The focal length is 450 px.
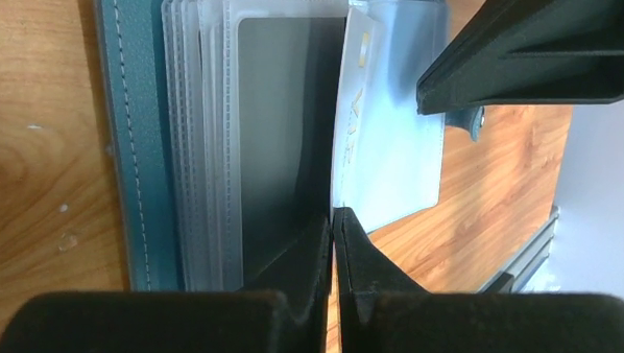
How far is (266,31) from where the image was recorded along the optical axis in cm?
11.6

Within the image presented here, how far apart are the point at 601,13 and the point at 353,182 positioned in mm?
109

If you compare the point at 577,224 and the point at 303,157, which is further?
the point at 577,224

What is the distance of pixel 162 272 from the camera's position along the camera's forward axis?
122 millimetres

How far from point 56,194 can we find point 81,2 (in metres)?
0.04

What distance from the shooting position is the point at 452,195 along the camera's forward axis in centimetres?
28.1

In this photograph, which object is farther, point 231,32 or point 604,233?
point 604,233

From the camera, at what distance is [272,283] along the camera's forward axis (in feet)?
0.28

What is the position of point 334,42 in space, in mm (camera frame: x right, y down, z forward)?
(7, -42, 138)

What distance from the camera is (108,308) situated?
3.5cm

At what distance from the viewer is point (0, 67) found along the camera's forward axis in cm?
8.8

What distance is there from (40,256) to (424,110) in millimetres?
139

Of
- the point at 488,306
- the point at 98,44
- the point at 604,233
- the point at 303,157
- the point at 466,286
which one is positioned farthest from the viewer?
the point at 604,233

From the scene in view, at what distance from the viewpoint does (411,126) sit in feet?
0.64

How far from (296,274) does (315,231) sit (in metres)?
0.03

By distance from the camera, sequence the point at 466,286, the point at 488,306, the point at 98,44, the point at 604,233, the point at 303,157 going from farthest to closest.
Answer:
the point at 604,233, the point at 466,286, the point at 303,157, the point at 98,44, the point at 488,306

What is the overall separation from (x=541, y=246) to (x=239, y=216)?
1.757 feet

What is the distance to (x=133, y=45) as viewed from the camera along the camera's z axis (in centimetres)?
10.1

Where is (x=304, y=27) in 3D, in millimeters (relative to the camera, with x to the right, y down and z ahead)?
(-2, -42, 126)

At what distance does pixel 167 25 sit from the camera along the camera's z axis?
0.10 meters

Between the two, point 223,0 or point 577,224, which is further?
point 577,224

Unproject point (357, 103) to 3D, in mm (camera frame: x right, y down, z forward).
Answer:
(16, -25, 156)

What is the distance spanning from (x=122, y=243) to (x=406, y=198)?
5.13 inches
